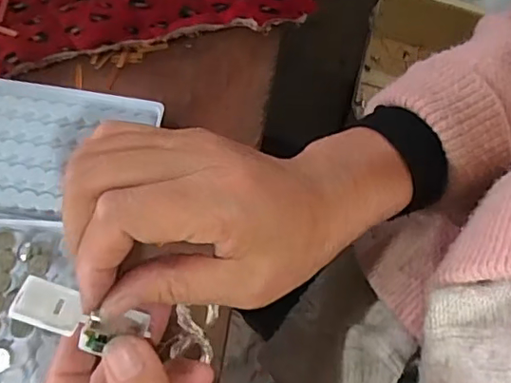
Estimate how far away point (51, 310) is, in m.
0.23
